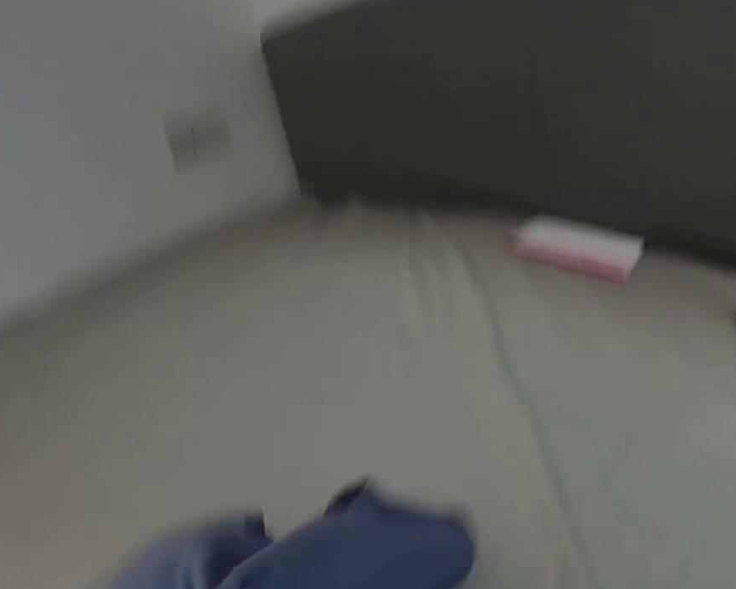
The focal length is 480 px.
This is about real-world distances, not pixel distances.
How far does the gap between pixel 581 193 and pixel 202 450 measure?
0.74m

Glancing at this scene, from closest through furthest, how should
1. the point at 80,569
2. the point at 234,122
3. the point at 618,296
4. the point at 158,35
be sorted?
the point at 80,569, the point at 618,296, the point at 158,35, the point at 234,122

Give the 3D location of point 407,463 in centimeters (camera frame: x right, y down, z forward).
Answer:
(3.3, 12.3, 34.6)

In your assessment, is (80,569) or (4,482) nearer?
(80,569)

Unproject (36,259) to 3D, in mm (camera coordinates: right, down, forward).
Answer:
(-714, -111, 892)

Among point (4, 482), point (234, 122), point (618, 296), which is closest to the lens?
point (4, 482)

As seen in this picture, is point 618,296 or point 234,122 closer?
point 618,296

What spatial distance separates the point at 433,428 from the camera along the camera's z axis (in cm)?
38.0

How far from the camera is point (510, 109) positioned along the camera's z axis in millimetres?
820

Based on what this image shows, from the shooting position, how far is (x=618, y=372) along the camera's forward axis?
17.16 inches

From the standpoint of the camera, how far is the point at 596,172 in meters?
0.77

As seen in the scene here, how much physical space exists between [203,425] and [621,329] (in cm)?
45.2

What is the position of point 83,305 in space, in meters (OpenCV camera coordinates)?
(-0.459, 0.002, 0.693)

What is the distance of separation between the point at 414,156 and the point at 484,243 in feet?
1.11

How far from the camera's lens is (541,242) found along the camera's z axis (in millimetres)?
724

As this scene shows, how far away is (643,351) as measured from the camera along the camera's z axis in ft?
1.53

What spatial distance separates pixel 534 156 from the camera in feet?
2.73

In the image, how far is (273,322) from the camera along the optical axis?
566 millimetres

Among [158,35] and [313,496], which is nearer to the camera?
[313,496]

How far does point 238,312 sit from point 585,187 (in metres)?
0.61

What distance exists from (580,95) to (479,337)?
49.8 centimetres

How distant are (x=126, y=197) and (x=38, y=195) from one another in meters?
0.21

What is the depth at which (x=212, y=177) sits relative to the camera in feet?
3.97
